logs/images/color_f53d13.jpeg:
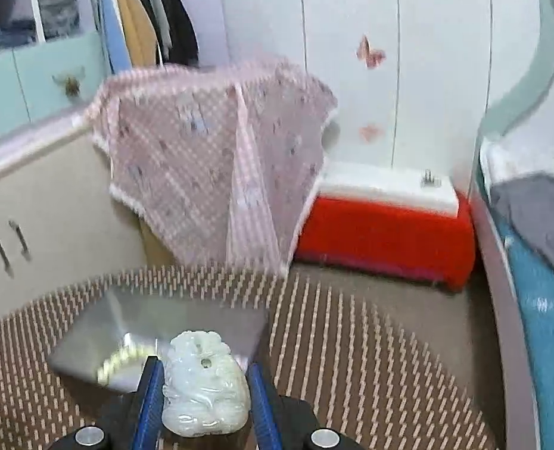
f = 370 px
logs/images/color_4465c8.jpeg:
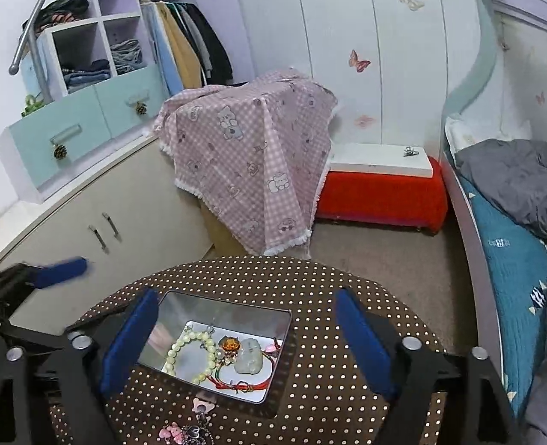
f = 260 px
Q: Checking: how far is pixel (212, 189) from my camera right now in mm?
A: Around 1103 millimetres
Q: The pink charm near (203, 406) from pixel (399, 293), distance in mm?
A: Around 1077 millimetres
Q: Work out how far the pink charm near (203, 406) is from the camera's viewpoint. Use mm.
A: Around 215 millimetres
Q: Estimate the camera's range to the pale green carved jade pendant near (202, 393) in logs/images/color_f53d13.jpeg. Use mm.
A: Around 107 millimetres
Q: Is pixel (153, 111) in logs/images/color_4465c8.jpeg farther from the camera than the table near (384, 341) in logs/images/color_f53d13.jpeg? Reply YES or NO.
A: YES
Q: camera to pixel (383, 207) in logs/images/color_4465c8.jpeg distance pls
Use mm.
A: Around 1310 millimetres
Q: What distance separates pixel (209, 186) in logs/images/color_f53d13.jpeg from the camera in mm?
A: Around 1023 millimetres
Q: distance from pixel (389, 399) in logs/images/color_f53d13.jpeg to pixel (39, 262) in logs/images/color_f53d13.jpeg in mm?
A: Around 926 millimetres
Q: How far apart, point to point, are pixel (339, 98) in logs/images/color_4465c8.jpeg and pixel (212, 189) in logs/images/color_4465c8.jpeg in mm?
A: Around 898 millimetres
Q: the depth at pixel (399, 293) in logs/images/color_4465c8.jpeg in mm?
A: Around 1070 millimetres
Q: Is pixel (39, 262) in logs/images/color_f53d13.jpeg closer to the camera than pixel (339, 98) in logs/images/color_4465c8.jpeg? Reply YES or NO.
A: YES
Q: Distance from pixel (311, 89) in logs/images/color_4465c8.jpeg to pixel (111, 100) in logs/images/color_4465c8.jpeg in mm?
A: Around 881 millimetres
